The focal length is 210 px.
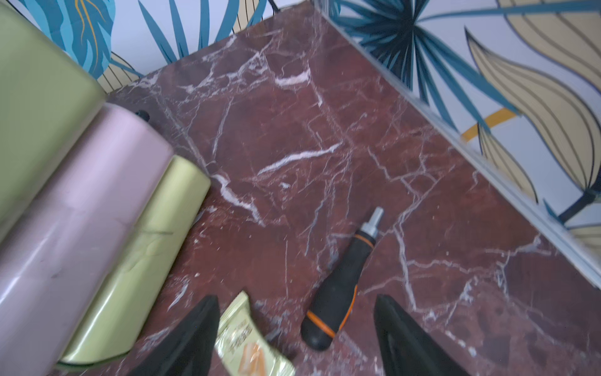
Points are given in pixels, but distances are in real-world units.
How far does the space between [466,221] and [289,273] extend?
0.706 feet

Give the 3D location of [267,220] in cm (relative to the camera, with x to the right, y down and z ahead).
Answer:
(-3.7, 4.4, 28.0)

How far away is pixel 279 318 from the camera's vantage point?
233 mm

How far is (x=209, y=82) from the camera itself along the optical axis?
402 mm

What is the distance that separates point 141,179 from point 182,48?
38.9 cm

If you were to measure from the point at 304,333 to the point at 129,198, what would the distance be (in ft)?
0.646

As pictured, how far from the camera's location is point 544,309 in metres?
0.207

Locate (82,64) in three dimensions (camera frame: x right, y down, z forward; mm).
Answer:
(-400, -212, 396)

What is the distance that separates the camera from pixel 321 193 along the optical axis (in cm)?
28.5

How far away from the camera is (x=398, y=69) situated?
0.396m

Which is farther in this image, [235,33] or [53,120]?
[235,33]

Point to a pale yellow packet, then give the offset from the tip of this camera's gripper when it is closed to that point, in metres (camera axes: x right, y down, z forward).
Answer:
(250, 342), offset (-0.046, 0.097, 0.117)

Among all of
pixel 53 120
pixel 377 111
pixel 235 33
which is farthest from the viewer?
pixel 235 33

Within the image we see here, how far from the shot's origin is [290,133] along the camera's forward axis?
331 millimetres

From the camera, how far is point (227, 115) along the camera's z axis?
1.191ft

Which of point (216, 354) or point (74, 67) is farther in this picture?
point (216, 354)

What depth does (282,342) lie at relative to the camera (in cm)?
22.4

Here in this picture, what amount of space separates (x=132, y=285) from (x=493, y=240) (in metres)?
0.384
